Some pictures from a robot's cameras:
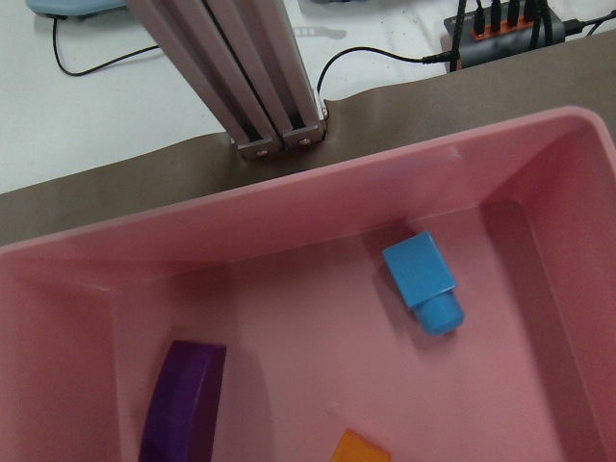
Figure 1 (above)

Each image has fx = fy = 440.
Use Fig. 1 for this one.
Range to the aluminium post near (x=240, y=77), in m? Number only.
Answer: 0.246
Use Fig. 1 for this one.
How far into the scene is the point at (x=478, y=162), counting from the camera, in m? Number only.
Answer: 0.234
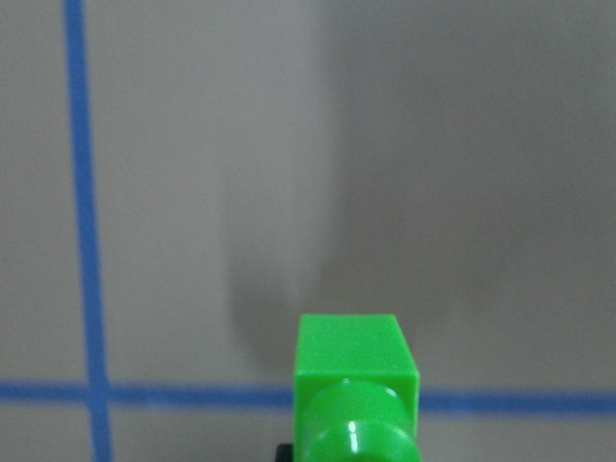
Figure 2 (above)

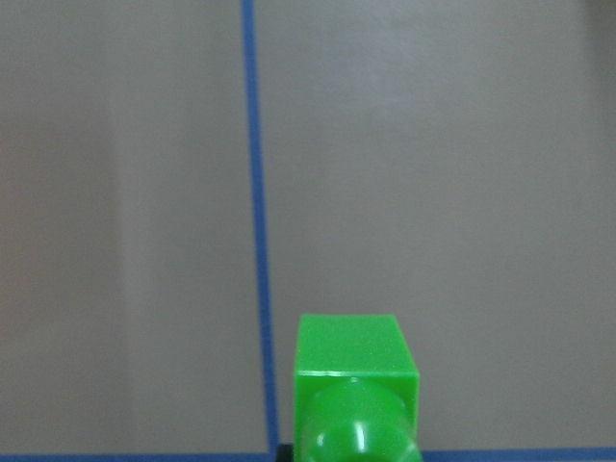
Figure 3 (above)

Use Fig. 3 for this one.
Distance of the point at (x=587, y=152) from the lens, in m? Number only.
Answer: 0.320
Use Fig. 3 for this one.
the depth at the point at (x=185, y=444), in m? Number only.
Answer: 0.347
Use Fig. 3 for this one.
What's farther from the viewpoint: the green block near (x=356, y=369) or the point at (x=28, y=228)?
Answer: point at (x=28, y=228)
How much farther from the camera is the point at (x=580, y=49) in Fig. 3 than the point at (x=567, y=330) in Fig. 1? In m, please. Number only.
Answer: 0.054
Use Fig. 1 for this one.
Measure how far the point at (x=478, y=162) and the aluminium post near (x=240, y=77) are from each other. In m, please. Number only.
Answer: 0.136
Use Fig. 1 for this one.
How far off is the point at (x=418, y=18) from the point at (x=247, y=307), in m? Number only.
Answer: 0.351
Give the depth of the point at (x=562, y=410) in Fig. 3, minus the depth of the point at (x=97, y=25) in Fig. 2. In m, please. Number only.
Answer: 0.117
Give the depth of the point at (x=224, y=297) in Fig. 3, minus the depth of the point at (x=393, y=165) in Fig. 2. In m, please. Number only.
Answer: 0.156
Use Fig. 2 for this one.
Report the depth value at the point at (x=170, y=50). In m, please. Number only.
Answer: 0.198
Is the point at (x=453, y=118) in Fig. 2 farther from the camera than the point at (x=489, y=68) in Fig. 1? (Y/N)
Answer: N
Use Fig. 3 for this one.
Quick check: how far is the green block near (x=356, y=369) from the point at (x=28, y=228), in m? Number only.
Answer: 0.341
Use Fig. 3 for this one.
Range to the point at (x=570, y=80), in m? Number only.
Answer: 0.322
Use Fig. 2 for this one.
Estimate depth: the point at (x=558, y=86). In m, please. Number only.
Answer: 0.182
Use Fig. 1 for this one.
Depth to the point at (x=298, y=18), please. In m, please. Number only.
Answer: 0.493
